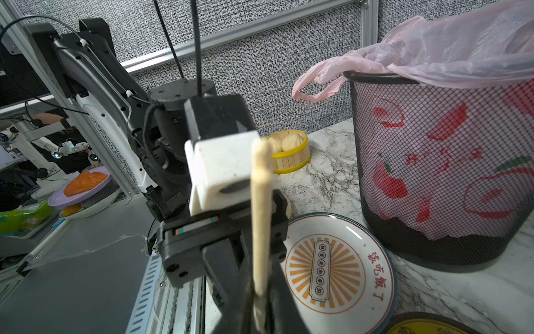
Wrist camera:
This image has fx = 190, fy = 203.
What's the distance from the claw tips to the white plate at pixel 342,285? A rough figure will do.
Approximately 26 centimetres.

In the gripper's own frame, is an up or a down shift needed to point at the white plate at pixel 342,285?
Down.

